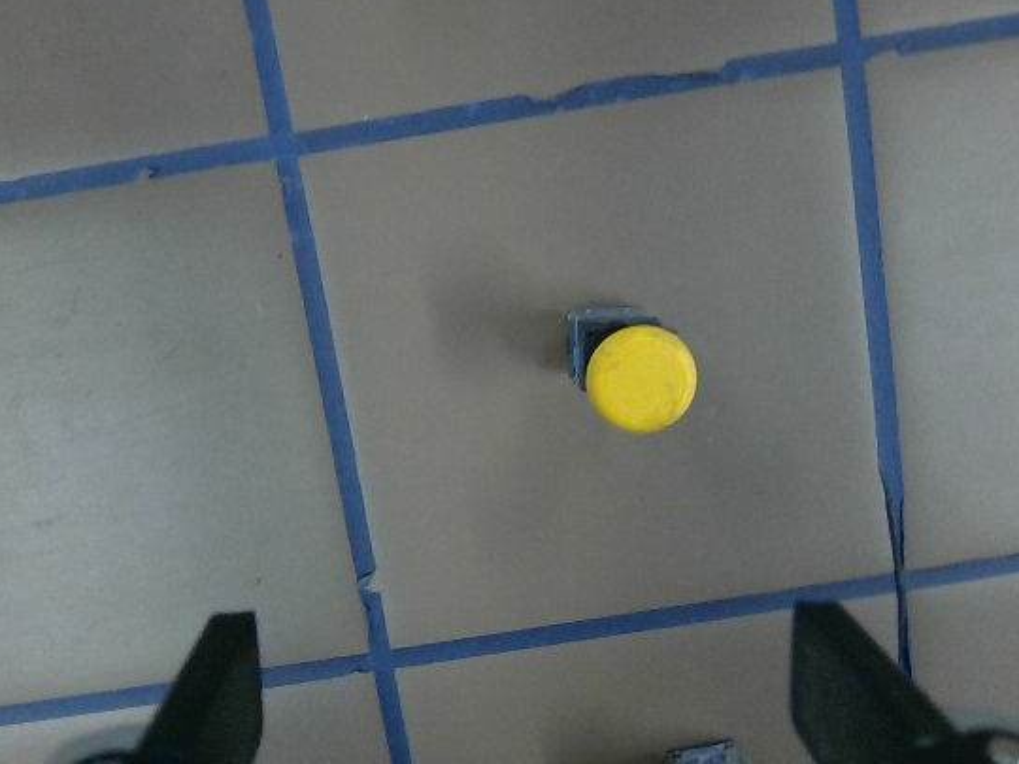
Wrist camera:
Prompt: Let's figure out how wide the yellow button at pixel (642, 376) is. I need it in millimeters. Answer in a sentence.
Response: To grasp the yellow button at pixel (642, 376), the gripper must open about 37 mm.

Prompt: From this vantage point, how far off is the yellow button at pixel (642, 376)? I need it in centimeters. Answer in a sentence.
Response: From the lens, the yellow button at pixel (642, 376) is about 30.6 cm away.

